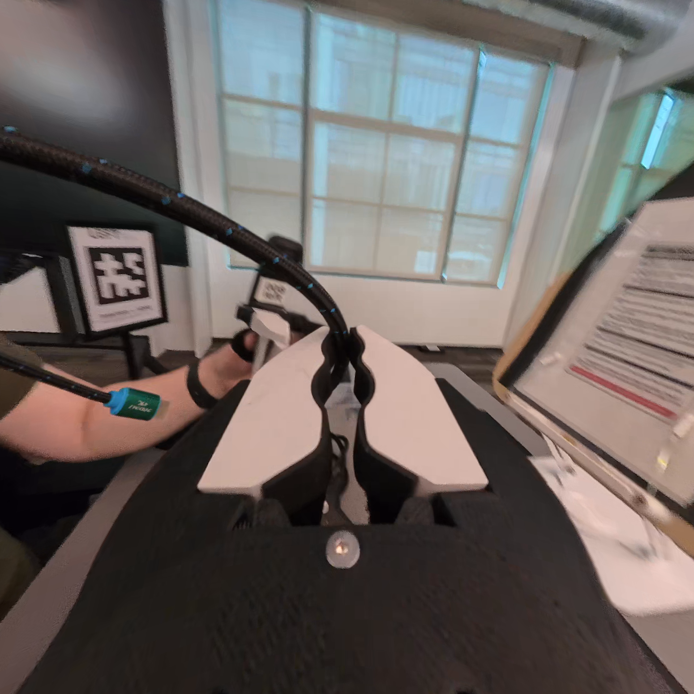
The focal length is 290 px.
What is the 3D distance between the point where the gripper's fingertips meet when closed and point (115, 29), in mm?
1710

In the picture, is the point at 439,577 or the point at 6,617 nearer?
the point at 439,577

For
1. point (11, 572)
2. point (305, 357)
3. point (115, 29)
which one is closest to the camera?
point (305, 357)

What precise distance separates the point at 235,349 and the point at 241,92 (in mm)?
3087

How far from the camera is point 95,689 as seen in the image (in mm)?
37

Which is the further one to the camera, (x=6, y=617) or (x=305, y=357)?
(x=6, y=617)

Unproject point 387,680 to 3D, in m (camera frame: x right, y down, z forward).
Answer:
(0.005, 0.043, 0.038)

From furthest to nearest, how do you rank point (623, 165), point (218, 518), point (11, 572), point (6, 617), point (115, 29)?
point (623, 165) > point (115, 29) > point (11, 572) > point (6, 617) > point (218, 518)

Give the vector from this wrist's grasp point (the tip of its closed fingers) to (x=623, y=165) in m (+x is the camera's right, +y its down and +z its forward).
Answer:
(2.964, -1.941, 2.972)

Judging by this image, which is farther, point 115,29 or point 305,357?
point 115,29

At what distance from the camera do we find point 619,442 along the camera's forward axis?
1.031 ft

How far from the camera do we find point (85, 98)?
1.121 m

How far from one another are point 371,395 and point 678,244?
1.486ft

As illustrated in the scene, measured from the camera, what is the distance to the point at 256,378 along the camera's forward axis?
9.6 centimetres

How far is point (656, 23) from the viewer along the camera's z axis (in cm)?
204.8

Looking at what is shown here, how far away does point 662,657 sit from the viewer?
0.276 m

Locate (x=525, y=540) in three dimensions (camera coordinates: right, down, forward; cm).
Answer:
(3.3, 3.6, 5.5)

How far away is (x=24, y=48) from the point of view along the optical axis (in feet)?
3.444

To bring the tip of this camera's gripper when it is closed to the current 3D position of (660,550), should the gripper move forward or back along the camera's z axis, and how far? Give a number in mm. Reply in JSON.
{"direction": "forward", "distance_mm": 202}

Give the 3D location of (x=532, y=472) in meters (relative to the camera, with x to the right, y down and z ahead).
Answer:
(0.043, 0.029, 0.067)

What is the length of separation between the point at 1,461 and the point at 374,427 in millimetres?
761

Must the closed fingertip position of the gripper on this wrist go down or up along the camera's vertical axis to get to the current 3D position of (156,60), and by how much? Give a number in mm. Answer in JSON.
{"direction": "up", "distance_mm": 1093}

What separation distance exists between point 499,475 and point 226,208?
310.8 centimetres

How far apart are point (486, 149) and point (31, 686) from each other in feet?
12.324

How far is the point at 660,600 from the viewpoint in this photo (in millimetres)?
320

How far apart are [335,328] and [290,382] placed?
0.101 feet

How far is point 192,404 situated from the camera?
37.7cm
